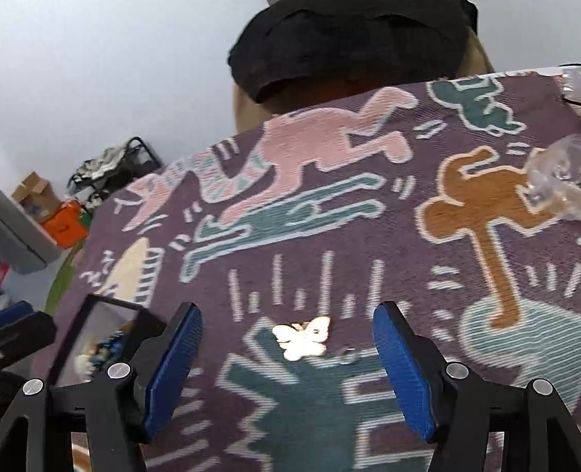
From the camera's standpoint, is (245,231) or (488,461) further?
(245,231)

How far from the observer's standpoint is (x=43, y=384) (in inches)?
2.42

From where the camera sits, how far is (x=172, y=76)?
4.791 feet

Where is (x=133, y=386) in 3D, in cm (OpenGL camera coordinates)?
(-4.3, -4.2, -7.3)

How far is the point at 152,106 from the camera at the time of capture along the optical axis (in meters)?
1.58

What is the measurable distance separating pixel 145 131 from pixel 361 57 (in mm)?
1596

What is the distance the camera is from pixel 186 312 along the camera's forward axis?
10.7cm

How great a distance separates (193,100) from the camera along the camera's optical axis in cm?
157.8

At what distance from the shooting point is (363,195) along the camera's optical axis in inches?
11.99

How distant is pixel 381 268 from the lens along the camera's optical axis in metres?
0.25

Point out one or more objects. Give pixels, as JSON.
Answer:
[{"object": "box", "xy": [110, 309]}]

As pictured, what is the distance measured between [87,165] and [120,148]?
0.896 ft

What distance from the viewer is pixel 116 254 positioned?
1.380ft

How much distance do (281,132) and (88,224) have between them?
2208mm

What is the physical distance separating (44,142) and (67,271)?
0.99m

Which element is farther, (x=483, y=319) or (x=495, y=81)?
(x=495, y=81)

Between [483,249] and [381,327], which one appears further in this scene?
[483,249]

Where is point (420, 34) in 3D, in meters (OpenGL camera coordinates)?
(0.219, 0.332, -0.418)
